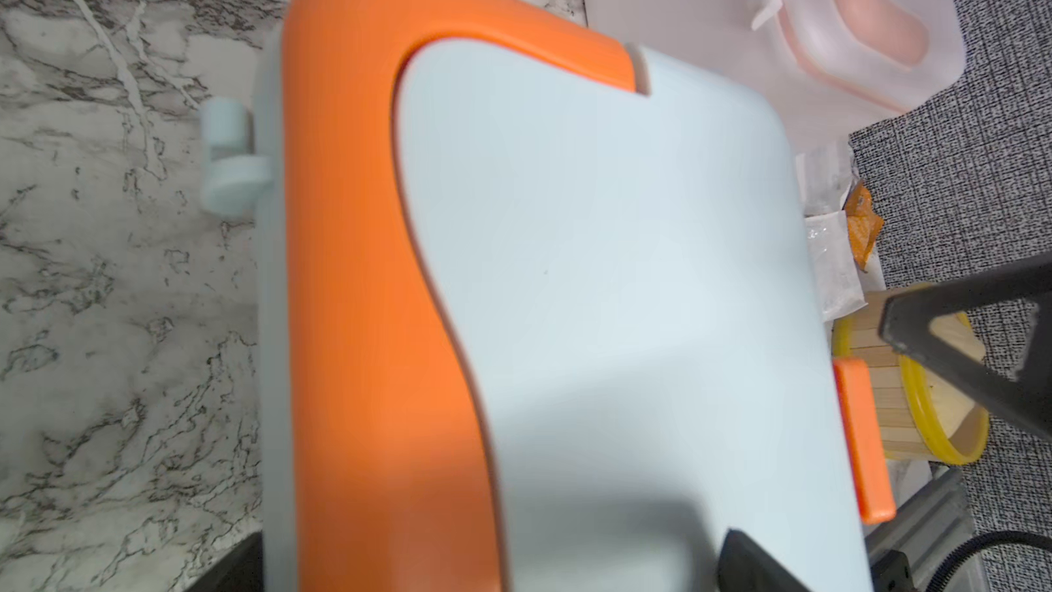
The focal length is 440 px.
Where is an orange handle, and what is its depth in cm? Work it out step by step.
Position in the image: (870, 473)
Edges: (847, 357), (880, 522)
Apparent size = √((880 − 847)² + (522 − 357)²) = 168 px
True size ≈ 4.8 cm
Depth = focal length × true size / apparent size = 440 × 4.8 / 168 = 12.6 cm
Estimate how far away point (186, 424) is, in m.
0.170
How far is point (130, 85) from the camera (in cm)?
17.4
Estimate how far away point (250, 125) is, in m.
0.074
